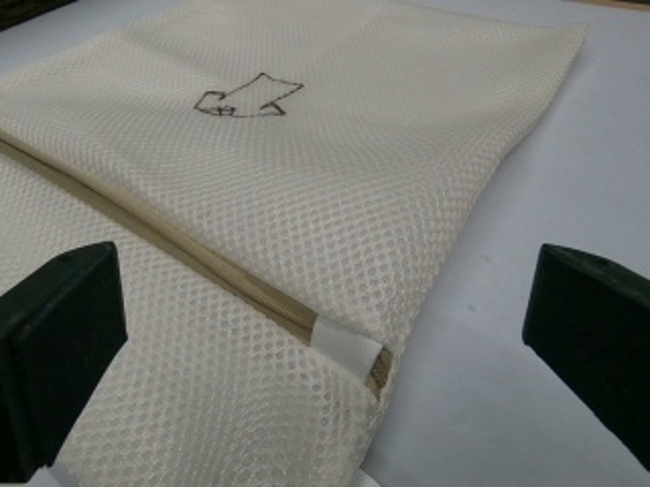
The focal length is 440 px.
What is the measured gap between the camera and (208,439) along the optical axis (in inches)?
5.17

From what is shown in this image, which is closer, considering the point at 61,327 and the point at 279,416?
the point at 61,327

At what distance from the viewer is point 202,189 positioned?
0.18 metres

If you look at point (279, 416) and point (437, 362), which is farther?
point (437, 362)

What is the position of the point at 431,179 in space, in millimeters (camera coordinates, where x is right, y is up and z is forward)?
(44, 27, 189)

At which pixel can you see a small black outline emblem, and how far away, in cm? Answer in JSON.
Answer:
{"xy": [248, 104], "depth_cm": 26.0}

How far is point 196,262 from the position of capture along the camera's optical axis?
16.8cm

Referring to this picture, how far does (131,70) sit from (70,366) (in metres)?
0.27

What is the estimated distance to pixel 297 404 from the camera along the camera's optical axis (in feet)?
0.44

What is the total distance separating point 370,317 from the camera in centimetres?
14.0

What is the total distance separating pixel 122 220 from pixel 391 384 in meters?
0.13

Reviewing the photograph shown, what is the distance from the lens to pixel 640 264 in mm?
192

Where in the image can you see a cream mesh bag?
(281, 203)

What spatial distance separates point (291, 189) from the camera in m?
0.18

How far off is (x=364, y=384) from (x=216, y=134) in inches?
5.75

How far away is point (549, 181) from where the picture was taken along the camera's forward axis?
22.6 centimetres

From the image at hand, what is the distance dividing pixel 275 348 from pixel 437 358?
57 millimetres

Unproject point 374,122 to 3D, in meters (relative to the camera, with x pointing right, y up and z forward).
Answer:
(0.027, 0.067, 0.247)

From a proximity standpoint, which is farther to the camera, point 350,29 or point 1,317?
point 350,29
